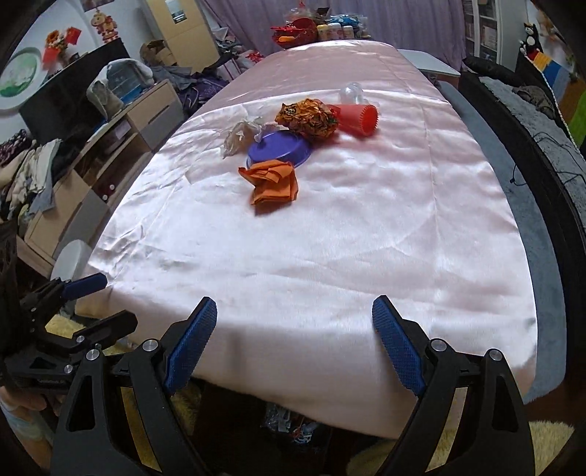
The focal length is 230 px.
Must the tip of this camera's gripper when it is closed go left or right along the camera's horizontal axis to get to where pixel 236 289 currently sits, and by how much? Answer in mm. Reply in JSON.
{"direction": "left", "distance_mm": 42}

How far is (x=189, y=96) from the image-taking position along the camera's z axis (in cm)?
140.5

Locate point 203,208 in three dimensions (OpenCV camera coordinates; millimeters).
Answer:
(-94, -35, 223)

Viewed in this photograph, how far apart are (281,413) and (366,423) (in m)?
0.378

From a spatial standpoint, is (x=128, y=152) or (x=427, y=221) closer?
(x=427, y=221)

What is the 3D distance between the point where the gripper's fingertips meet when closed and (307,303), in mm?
14

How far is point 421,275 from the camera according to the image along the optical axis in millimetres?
129

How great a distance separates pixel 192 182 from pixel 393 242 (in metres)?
0.238

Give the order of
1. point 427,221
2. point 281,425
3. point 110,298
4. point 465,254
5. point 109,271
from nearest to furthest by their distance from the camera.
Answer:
point 465,254 < point 427,221 < point 110,298 < point 109,271 < point 281,425

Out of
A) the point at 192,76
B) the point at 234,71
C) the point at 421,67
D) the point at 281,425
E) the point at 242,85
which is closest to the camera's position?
the point at 281,425

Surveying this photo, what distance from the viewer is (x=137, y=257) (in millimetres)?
211

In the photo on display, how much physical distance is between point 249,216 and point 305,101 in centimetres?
13.9

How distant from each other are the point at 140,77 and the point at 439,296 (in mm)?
1969

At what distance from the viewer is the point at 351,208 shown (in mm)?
175

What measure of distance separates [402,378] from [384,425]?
0.056 meters

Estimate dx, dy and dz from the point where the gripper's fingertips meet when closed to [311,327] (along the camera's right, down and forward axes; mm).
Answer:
(11, 16, 0)

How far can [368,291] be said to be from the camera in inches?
5.26

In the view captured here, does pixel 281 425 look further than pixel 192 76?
No

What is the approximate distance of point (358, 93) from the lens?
0.241 m

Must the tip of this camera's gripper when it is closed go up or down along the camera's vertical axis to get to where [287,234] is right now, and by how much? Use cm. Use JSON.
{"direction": "up", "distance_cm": 4.2}

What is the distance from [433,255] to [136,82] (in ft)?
6.393

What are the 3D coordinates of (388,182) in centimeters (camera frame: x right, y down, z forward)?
(8.4, -5.1, 18.0)

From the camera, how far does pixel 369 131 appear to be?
22.0cm

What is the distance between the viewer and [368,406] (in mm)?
98

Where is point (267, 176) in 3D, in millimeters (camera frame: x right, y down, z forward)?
(-21, -54, 182)

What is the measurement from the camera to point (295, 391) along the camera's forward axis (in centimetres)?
11.5

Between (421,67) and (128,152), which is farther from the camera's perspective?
(128,152)
